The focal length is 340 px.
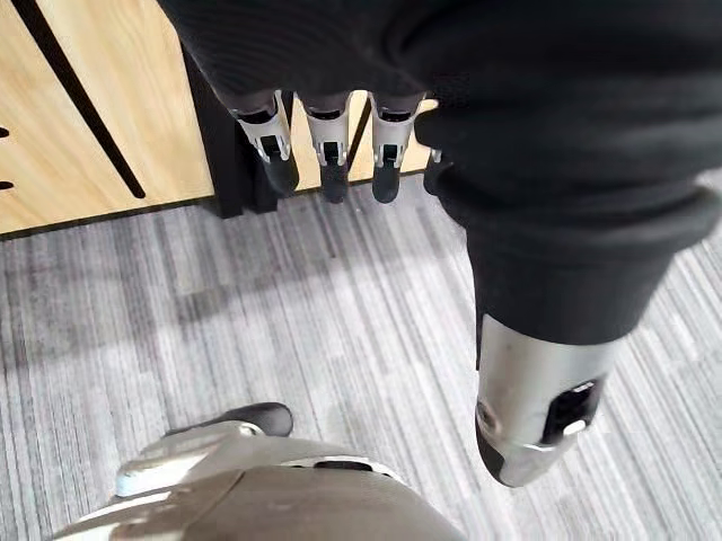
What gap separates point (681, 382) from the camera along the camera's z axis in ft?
2.461

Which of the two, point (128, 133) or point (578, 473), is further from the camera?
point (578, 473)

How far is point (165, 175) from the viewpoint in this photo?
1.681 feet

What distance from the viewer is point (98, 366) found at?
51.4cm

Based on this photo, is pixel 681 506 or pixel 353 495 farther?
pixel 681 506

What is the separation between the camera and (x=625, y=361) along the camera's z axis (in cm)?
73.3

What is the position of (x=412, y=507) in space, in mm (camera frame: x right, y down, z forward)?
(15, 81, 123)

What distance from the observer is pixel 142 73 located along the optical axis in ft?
1.168

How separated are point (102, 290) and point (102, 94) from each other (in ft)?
1.055

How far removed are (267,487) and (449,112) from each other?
0.138 metres

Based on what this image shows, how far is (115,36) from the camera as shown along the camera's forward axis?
31.7 cm

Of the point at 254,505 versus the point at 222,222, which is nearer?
the point at 254,505

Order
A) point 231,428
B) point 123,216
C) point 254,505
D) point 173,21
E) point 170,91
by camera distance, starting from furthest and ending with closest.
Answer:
point 123,216, point 170,91, point 231,428, point 254,505, point 173,21

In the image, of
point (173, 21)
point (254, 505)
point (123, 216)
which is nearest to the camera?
point (173, 21)

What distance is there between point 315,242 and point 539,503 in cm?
61.4

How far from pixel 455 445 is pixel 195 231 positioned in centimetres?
58.9

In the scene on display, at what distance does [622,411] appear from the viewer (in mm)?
695

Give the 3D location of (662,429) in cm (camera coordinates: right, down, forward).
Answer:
(60.3, 30.8, 70.4)

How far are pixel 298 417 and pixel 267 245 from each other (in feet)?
0.995

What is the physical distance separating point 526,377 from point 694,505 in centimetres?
95.1

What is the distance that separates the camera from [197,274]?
0.584 metres

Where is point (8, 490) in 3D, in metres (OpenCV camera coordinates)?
(-0.483, 0.280, 0.444)

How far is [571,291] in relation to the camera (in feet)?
0.216
